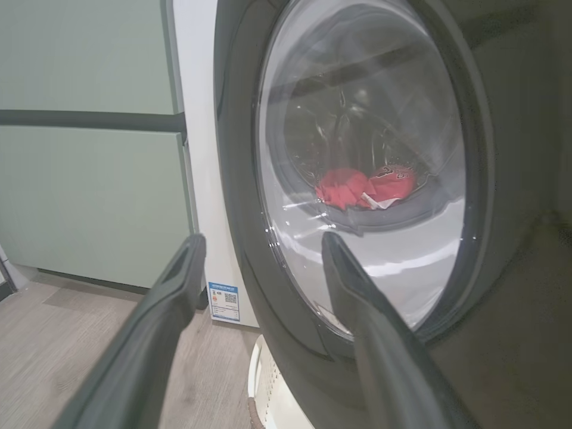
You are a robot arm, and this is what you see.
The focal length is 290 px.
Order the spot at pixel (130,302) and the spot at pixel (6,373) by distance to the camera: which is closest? the spot at pixel (6,373)
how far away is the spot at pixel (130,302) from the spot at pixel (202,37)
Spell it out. seven hundred eleven millimetres
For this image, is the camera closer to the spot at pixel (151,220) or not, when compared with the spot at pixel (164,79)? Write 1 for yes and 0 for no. 0
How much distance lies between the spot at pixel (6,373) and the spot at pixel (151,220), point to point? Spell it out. four hundred eighty-nine millimetres
